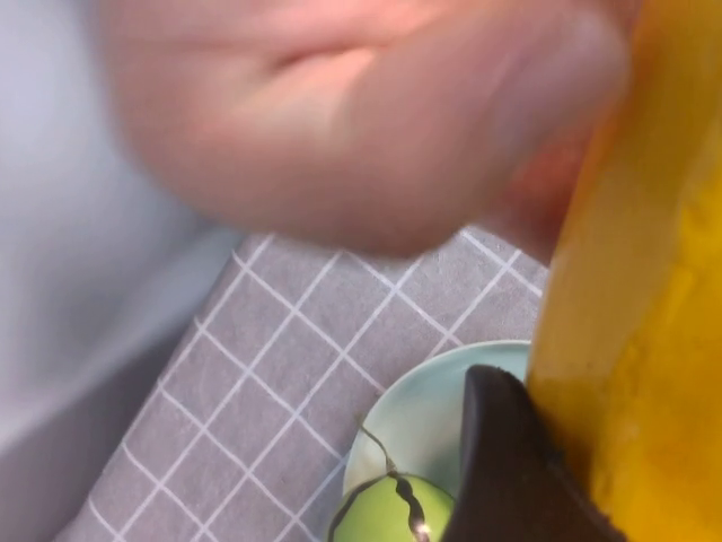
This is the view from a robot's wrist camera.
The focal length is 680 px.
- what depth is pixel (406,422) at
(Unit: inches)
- 14.2 in.
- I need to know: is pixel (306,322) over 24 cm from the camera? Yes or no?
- Yes.
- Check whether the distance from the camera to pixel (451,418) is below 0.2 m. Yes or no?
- No.
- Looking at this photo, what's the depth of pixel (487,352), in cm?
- 35.4 cm.
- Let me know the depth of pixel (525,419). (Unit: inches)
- 3.6 in.
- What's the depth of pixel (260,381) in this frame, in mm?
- 401 mm.
